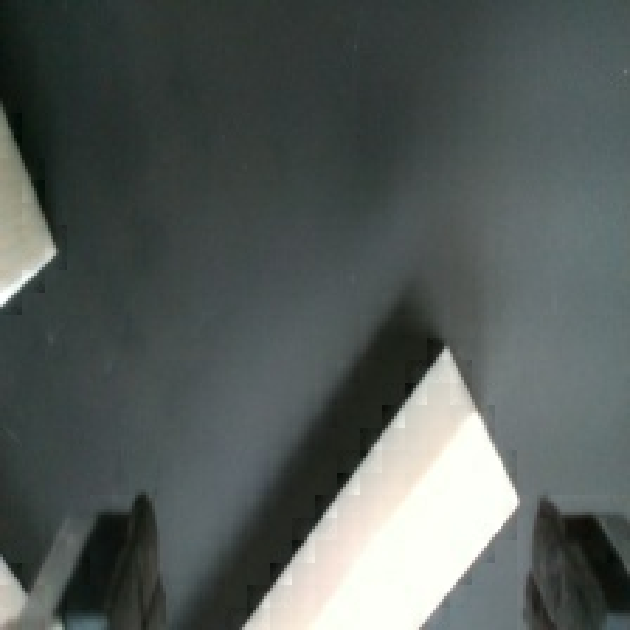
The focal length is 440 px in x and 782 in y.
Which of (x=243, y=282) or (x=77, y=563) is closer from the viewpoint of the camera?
(x=77, y=563)

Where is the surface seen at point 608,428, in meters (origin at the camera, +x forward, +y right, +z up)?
(0.154, 0.100, -0.023)

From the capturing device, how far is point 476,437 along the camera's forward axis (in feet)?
0.39

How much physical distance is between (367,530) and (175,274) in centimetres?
7.7

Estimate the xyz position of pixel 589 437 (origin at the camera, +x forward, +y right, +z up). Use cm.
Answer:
(15.5, 9.4, -2.5)

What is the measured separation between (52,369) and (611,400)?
19.1 centimetres

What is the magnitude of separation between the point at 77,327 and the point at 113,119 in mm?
42

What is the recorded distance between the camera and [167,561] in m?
0.17

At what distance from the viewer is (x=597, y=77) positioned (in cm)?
13.5

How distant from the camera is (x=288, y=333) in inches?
5.89

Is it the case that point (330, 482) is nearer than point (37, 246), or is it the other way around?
point (37, 246)

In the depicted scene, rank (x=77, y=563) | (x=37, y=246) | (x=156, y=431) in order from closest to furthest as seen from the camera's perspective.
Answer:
(x=77, y=563) < (x=37, y=246) < (x=156, y=431)

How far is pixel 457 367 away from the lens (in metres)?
0.15

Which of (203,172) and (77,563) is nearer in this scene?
(77,563)

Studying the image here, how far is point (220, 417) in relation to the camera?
0.15 metres

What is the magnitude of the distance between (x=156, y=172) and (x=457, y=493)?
106 millimetres

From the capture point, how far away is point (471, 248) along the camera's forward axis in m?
0.14

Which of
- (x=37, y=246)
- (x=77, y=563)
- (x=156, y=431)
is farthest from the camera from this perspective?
(x=156, y=431)

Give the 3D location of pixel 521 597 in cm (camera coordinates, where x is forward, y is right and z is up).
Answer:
(16.6, 7.5, -6.0)

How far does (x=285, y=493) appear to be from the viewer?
160 millimetres

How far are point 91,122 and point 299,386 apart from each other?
0.265 ft

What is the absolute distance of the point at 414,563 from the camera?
128mm

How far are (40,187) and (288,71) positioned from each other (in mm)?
81
